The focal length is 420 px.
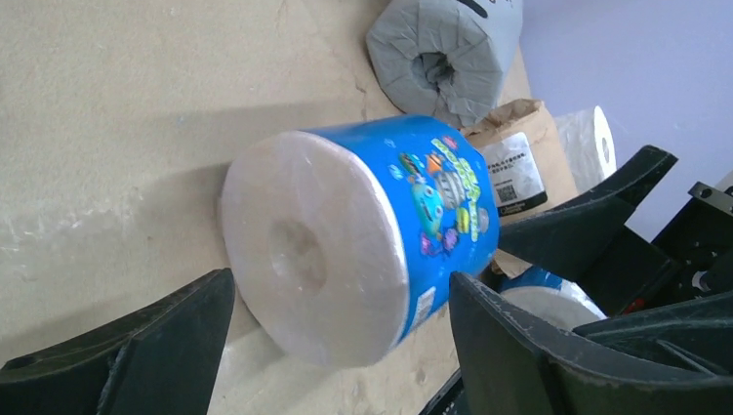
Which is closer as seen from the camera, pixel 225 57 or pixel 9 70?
pixel 9 70

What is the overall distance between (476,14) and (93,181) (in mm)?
251

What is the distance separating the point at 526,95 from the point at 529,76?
4.10 inches

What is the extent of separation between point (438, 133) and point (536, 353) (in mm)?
151

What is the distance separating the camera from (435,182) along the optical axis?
0.186m

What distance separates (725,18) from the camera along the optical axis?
552 mm

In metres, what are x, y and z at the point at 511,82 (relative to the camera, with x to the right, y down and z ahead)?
(0.206, -0.177, 0.599)

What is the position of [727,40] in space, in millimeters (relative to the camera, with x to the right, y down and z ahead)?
(473, -219, 555)

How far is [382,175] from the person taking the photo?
16.3 centimetres

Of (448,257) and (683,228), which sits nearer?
(448,257)

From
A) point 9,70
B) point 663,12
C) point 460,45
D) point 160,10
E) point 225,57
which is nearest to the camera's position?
point 9,70

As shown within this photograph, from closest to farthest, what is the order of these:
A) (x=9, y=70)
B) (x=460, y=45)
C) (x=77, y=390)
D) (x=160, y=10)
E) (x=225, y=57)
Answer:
(x=77, y=390) → (x=9, y=70) → (x=160, y=10) → (x=225, y=57) → (x=460, y=45)

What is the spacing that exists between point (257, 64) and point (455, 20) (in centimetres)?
13.6

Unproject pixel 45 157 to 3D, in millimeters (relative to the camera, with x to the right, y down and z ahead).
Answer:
(-129, -20, 165)

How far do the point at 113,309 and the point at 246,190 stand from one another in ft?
0.245

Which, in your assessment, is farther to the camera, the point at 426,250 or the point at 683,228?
the point at 683,228

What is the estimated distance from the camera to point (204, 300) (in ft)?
0.391

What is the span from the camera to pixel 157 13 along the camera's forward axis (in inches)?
8.30

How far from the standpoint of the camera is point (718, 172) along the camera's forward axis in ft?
1.924

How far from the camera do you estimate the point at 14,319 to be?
0.493 ft

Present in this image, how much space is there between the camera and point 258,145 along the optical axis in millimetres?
183

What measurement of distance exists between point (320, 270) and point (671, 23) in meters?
0.662

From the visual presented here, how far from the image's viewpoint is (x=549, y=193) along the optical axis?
0.369m
